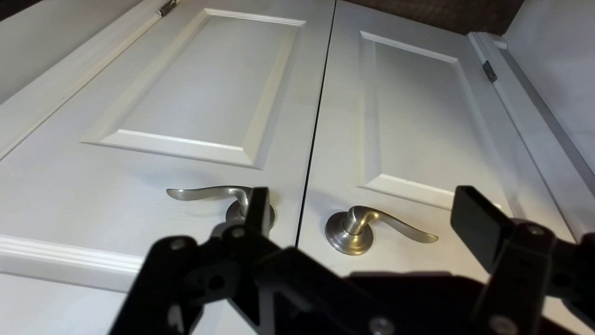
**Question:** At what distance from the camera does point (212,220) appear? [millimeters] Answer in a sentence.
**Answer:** From the lens, point (212,220) is about 463 millimeters away.

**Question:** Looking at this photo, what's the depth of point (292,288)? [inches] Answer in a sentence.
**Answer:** Point (292,288) appears at a camera distance of 3.3 inches.

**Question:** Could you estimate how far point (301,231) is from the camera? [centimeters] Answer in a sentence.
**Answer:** The distance from the camera to point (301,231) is 46.0 centimeters.

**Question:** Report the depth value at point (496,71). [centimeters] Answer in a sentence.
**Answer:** From where the picture was taken, point (496,71) is about 94.2 centimeters away.

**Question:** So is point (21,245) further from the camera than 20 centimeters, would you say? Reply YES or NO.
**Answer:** YES

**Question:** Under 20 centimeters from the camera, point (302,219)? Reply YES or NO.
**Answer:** NO

